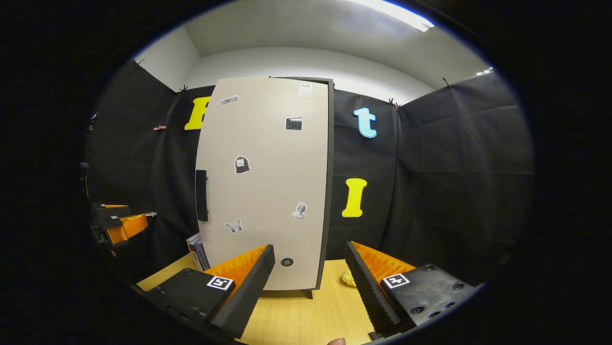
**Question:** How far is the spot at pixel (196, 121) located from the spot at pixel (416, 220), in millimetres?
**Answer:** 1536

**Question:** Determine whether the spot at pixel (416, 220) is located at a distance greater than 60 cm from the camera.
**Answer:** yes

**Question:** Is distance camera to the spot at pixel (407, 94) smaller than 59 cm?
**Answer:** no

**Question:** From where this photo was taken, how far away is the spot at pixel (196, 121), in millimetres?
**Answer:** 697

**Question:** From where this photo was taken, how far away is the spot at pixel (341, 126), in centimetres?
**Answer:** 97

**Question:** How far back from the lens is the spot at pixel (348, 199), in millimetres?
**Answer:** 978

